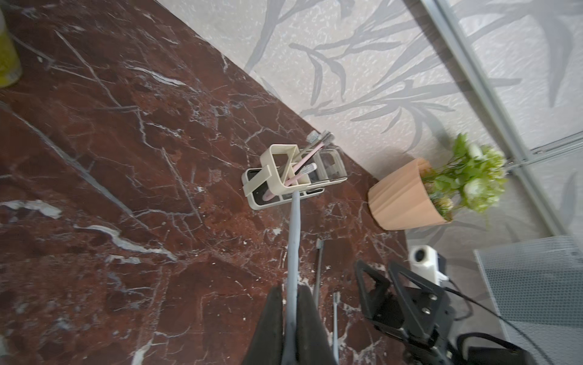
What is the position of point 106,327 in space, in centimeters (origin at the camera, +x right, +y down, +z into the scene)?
(-21.7, 16.2, 24.1)

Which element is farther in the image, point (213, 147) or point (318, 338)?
point (213, 147)

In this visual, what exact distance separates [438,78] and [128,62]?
70.7 centimetres

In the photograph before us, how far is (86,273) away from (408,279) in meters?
0.407

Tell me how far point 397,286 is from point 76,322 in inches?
14.82

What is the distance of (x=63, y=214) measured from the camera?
0.254m

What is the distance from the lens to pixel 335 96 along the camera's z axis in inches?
24.09

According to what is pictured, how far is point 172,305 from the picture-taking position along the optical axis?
11.22 inches

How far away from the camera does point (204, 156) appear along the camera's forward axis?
400 millimetres

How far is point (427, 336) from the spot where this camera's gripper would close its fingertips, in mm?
243

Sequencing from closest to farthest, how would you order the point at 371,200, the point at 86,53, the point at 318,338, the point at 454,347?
the point at 318,338 → the point at 454,347 → the point at 86,53 → the point at 371,200

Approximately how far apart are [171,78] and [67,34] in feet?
0.489

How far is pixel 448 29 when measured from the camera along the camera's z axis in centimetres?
42.9

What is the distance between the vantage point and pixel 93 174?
0.286 m

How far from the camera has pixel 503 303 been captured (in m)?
0.486

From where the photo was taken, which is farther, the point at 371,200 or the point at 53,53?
the point at 371,200

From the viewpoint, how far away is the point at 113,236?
274mm

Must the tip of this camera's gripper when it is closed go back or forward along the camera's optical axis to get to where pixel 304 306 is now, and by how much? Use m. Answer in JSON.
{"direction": "back", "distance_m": 0.017}

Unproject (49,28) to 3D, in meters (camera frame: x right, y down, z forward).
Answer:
(-0.377, -0.224, 0.319)

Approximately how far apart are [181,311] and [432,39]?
70.8cm

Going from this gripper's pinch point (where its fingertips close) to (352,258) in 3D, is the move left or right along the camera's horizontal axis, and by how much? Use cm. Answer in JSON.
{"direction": "right", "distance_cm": 17.1}

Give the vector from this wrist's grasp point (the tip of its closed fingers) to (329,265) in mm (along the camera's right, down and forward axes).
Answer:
(93, 138, 395)

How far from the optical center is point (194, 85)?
1.472 ft

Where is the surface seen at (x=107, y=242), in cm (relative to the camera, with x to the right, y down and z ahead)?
(-24.1, 7.5, 26.9)

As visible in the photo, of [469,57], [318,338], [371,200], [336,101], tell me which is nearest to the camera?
[318,338]

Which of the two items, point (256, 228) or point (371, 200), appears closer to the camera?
point (256, 228)

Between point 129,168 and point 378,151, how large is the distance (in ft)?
2.367
